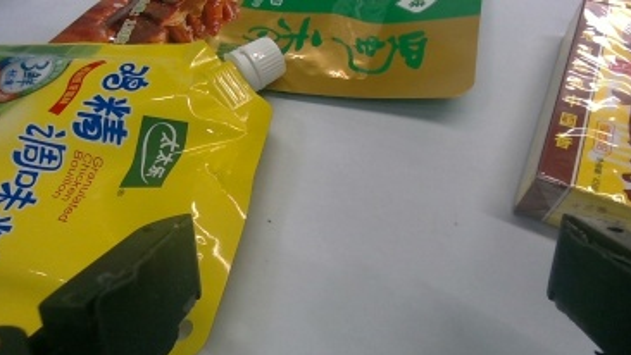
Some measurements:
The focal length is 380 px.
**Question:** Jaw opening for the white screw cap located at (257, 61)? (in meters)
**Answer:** 0.022 m

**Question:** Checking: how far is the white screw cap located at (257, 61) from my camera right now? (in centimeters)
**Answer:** 17.5 cm

